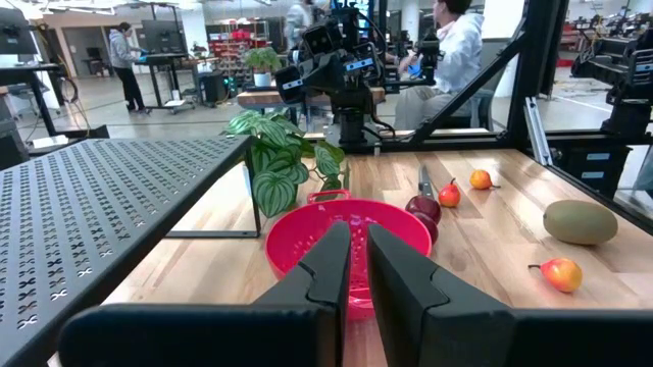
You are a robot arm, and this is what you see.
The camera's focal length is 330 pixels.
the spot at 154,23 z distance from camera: 425.7 centimeters
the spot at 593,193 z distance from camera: 51.8 centimeters
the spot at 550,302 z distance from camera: 31.5 centimeters
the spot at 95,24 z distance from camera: 441.0 centimeters
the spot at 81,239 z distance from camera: 20.5 centimeters
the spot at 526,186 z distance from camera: 55.6 centimeters
